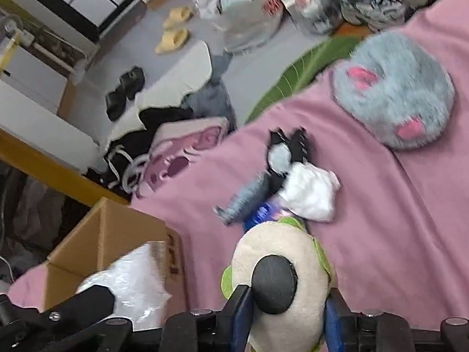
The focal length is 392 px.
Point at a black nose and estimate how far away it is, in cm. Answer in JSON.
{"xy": [283, 296], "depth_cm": 12.7}
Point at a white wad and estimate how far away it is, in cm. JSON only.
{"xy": [311, 191], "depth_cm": 30.0}
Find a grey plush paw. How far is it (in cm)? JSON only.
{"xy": [397, 90], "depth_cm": 25.2}
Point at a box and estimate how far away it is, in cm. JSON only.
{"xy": [105, 244], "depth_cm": 31.4}
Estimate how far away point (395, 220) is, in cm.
27.4
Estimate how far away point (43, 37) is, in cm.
233.5
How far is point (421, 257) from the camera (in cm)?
25.1
